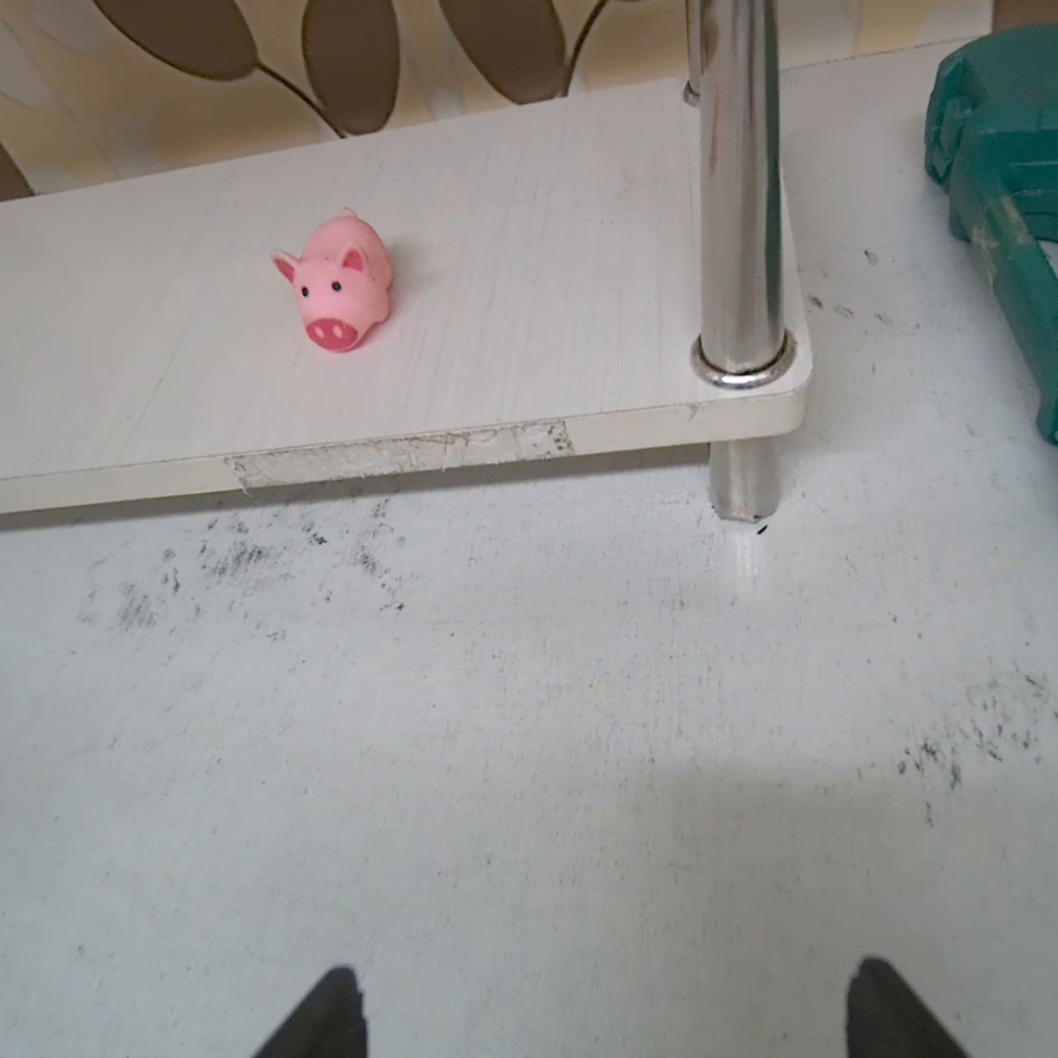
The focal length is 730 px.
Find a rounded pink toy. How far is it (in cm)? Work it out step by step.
Pixel: (344, 271)
Edge pixels: (300, 308), (388, 255)
Size in the image = sqrt((388 - 300)**2 + (308 - 255)**2) = 103 px
Real size ~ 3.7 cm
Distance from the camera = focal length * real size / size in the image = 730 * 3.7 / 103 = 26.2 cm
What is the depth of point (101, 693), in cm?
29.8
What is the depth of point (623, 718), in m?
0.247
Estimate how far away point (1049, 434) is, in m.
0.263
